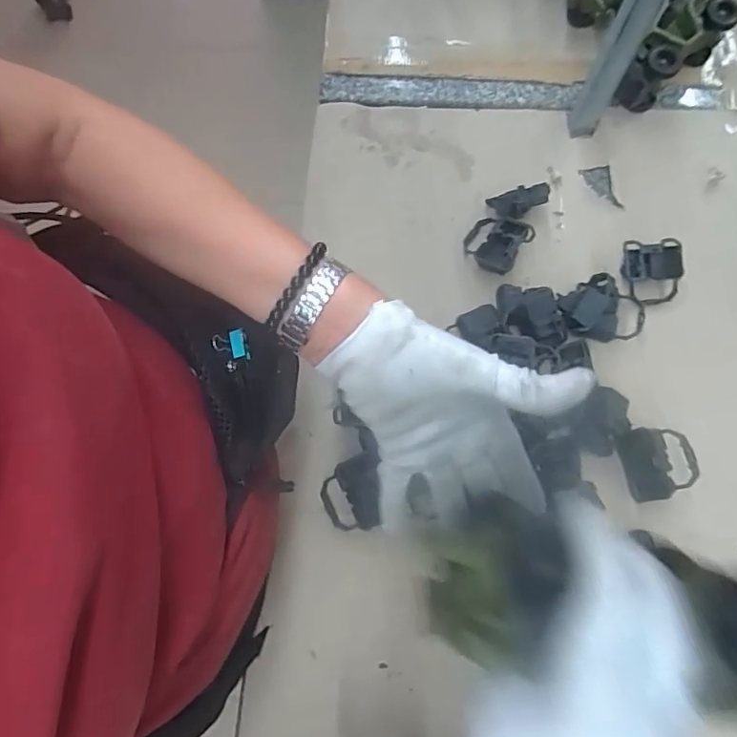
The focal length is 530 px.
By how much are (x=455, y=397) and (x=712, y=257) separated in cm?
52.2

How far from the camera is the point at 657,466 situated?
551 mm

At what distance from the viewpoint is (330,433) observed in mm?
611

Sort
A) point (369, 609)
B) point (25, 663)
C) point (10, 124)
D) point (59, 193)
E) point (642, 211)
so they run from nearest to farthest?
point (25, 663)
point (10, 124)
point (59, 193)
point (369, 609)
point (642, 211)

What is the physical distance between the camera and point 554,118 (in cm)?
70.4

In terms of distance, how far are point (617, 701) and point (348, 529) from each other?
0.370 meters

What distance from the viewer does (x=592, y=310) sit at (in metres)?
0.563

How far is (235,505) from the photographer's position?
0.350 metres

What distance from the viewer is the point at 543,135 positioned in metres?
0.695

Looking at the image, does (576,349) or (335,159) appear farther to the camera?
(335,159)

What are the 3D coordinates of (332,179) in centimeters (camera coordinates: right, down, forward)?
(-4.8, -25.2, 67.7)

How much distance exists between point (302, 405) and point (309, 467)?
68 mm

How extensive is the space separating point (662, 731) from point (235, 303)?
28.3 cm

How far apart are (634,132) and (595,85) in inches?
4.64

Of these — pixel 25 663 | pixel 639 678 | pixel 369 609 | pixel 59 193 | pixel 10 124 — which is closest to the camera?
pixel 25 663

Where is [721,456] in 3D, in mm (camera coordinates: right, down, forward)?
(370, 88, 576)

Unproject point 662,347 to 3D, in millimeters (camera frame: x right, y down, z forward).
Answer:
(337, -27, 615)

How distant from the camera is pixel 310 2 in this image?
5.444ft

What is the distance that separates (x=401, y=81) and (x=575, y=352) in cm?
45.5

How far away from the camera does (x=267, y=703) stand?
546 mm

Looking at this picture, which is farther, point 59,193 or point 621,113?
point 621,113

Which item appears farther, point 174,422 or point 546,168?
point 546,168

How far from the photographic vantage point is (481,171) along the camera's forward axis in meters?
0.683
